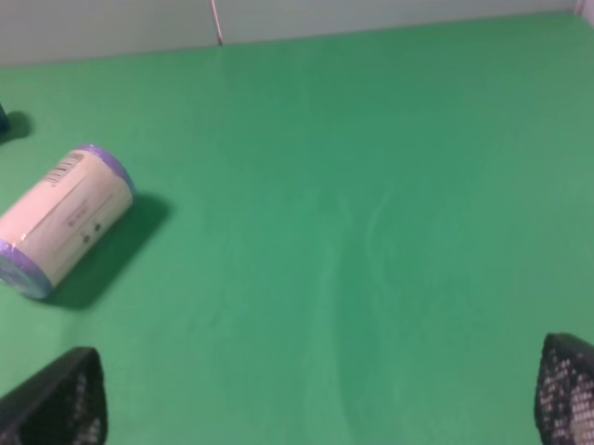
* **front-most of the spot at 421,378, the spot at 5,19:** the spot at 421,378
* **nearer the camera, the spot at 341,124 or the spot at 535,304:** the spot at 535,304
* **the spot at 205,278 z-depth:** 43.1 cm
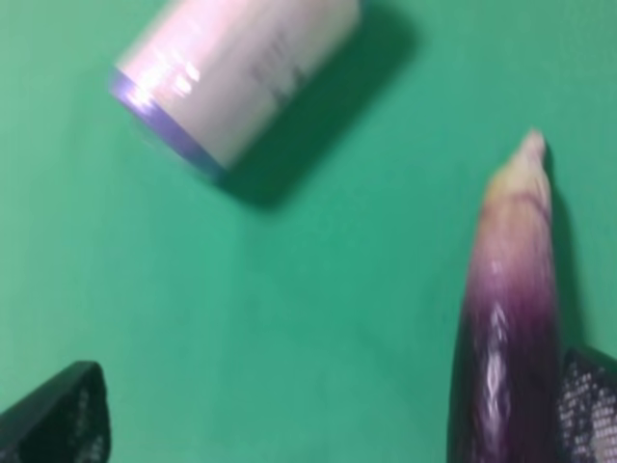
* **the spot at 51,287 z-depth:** 29.2 cm
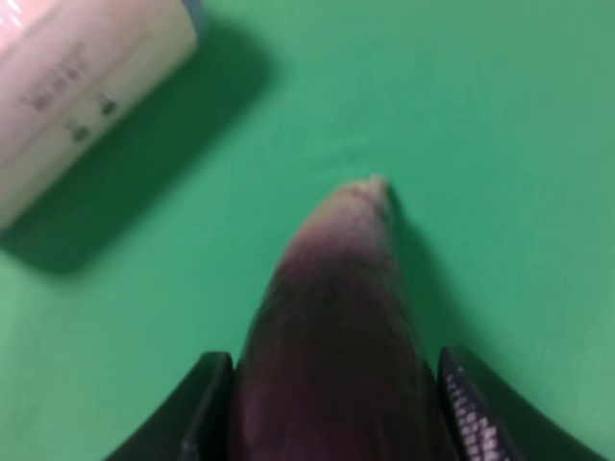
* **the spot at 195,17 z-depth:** 20.2 cm
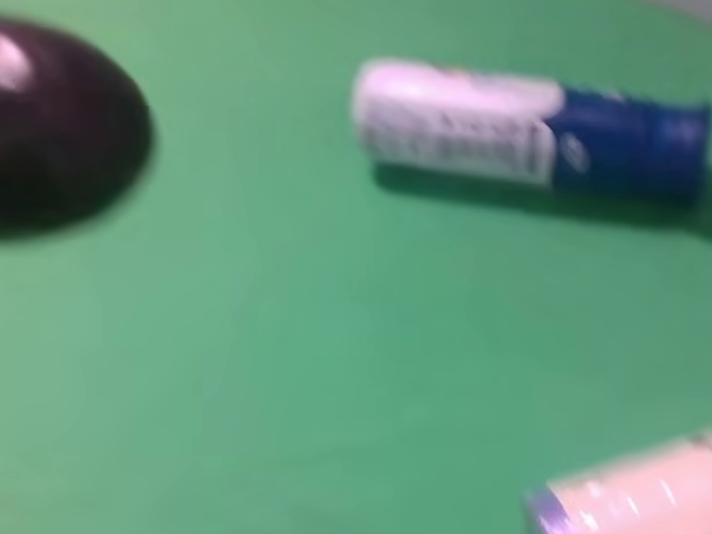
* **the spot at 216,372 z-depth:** 46.1 cm
